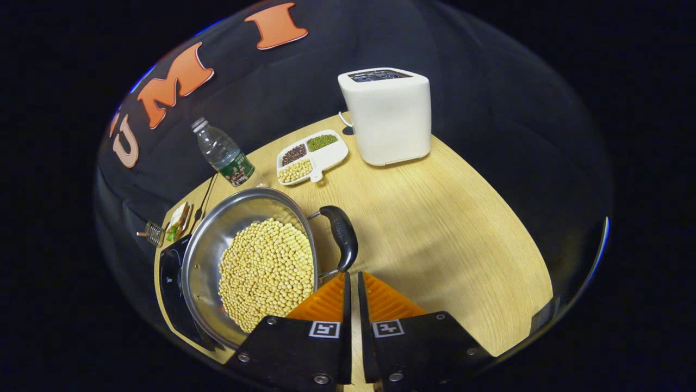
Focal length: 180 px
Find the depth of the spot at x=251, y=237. Maybe 26.8 centimeters.
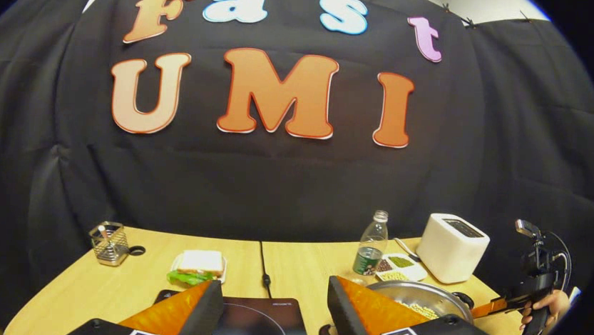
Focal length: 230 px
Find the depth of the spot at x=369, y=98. Maybe 69.1 centimeters.
